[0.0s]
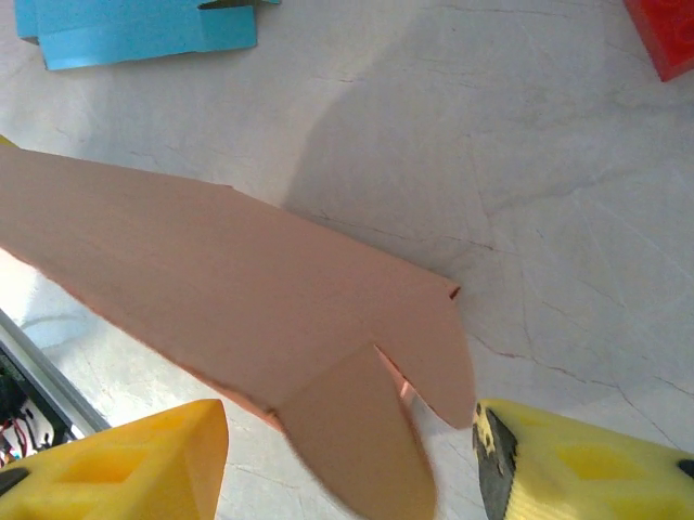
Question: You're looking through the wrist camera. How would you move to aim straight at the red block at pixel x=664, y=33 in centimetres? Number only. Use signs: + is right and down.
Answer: [12.0, -7.9]

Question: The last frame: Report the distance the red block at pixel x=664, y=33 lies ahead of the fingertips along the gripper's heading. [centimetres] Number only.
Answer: 11.5

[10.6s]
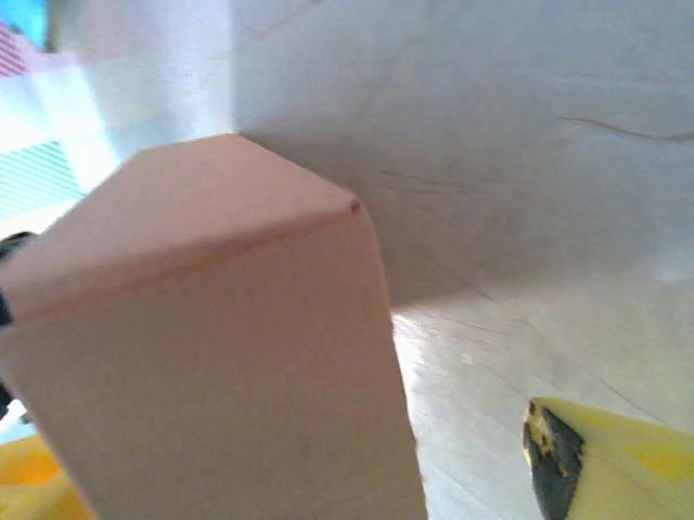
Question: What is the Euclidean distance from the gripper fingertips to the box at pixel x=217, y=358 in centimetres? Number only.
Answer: 3.5

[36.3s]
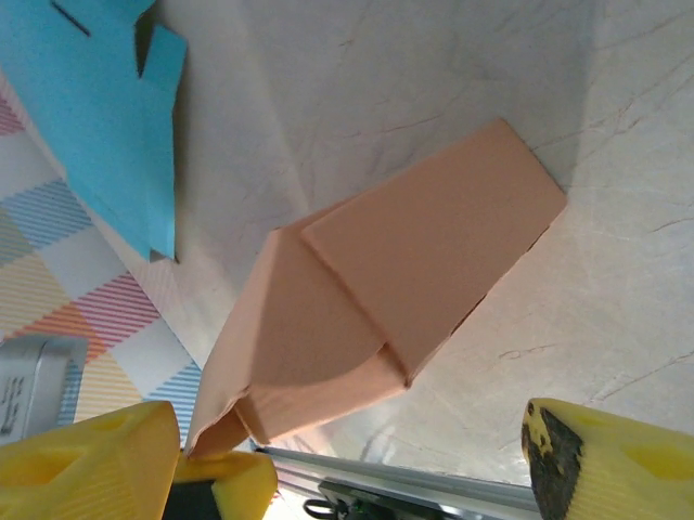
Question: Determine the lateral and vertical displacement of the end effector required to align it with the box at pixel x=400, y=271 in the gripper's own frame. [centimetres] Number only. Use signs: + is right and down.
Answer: [1.3, -2.3]

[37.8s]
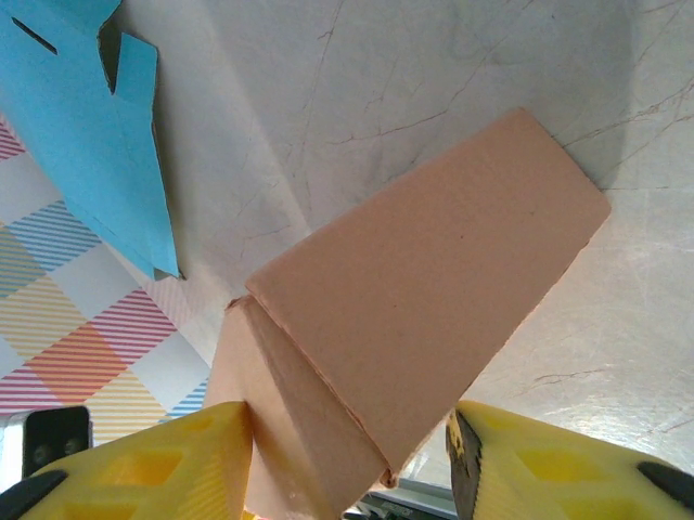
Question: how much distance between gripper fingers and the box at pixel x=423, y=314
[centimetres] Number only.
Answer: 3.0

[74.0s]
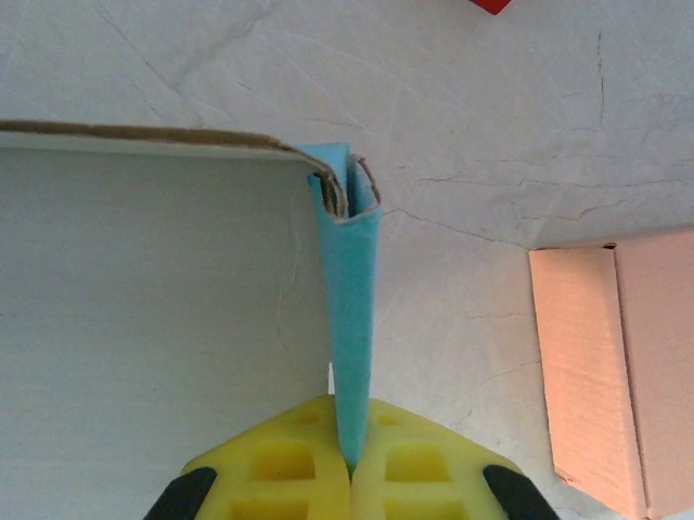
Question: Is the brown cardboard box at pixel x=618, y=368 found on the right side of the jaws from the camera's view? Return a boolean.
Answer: True

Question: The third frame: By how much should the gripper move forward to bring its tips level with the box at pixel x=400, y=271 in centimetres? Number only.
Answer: 2.7

